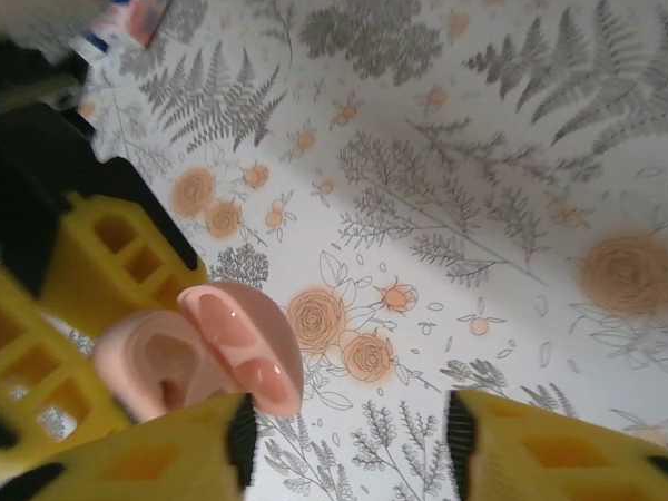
Q: how far is the pale pink charging case at (164, 361) in front of gripper along the direction its pointing
Roughly is fine.
A: approx. 15 millimetres
Q: alignment move for the pale pink charging case at (164, 361)? Roughly is fine.
A: 46 millimetres to the left, 1 millimetre up
